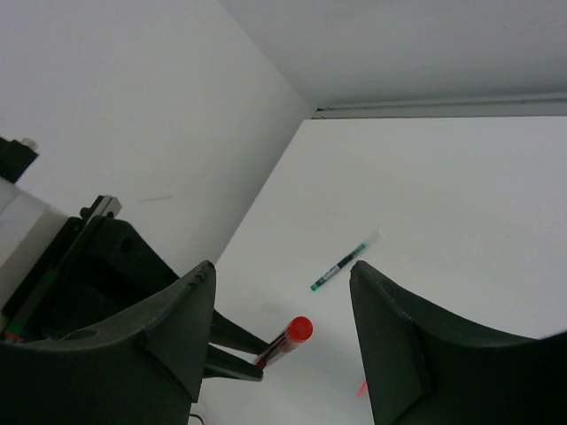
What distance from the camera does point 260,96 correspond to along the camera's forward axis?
2.841ft

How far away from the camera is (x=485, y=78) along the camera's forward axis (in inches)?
21.79

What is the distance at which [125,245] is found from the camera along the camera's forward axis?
168mm

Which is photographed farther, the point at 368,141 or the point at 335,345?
the point at 368,141

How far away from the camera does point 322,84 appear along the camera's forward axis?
0.825 metres

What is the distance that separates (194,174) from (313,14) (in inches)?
16.42

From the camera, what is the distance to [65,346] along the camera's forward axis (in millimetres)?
61

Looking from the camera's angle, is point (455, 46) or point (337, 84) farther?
point (337, 84)

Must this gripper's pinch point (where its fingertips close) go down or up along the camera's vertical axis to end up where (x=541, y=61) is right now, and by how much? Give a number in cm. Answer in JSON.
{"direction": "up", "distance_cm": 23.7}

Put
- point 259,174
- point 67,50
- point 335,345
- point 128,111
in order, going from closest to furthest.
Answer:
point 335,345, point 67,50, point 128,111, point 259,174

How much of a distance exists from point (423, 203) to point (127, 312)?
494 mm

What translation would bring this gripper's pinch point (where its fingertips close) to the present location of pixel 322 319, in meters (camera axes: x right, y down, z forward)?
(0.053, 0.134, 0.377)

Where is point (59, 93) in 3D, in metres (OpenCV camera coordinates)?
(-0.412, -0.219, 0.622)

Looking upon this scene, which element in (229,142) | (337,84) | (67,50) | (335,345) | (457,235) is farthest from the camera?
(229,142)

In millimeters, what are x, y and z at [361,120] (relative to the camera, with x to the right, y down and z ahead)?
(149, -192, 710)

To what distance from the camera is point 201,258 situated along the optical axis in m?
0.859

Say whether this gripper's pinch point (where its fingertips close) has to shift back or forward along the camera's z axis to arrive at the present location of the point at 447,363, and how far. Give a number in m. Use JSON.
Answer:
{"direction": "back", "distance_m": 0.088}

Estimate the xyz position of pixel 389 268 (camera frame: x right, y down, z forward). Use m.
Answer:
(0.145, 0.077, 0.497)

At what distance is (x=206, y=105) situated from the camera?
789 mm

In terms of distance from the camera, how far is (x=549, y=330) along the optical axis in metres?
0.346

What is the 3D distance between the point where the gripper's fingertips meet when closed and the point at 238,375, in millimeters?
93

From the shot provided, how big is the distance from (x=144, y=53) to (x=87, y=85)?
129 mm

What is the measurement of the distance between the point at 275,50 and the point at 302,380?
698mm

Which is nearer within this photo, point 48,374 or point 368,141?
point 48,374

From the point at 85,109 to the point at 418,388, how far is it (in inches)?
29.42

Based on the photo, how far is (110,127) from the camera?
0.682 meters

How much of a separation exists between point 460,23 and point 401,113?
0.191m
